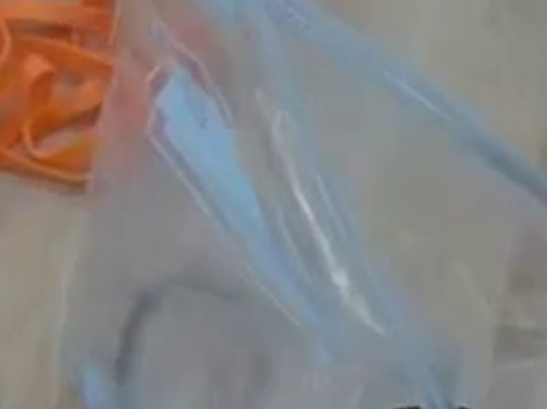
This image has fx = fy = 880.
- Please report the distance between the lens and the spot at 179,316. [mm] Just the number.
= 230
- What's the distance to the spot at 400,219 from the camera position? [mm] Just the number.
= 254
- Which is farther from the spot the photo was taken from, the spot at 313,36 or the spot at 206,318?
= spot at 313,36
